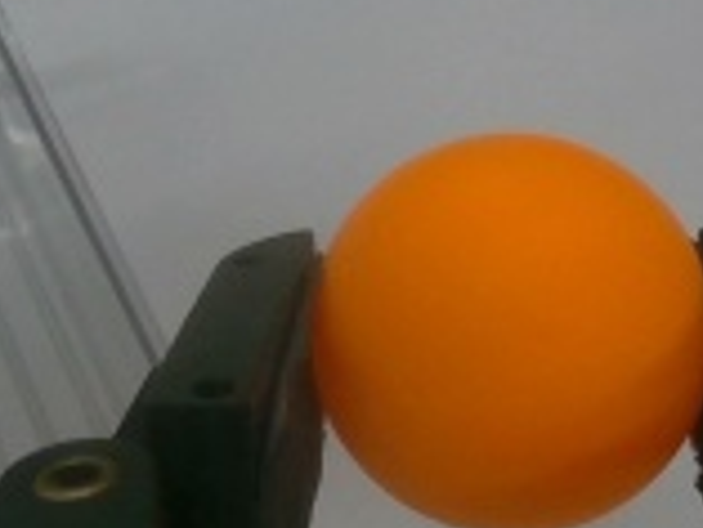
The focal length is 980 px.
closer to camera: pixel x=606, y=252 or pixel x=266, y=2? Pixel x=606, y=252
closer to camera: pixel x=38, y=364 or the orange ball at x=508, y=333? The orange ball at x=508, y=333
closer to camera: pixel x=302, y=378 or pixel x=69, y=149? Pixel x=302, y=378
closer to camera: pixel x=275, y=33 or pixel x=499, y=284? Pixel x=499, y=284
Tell me how far it is between pixel x=275, y=33 and the orange ball at x=508, y=333. In cm, please. Round it. 21cm
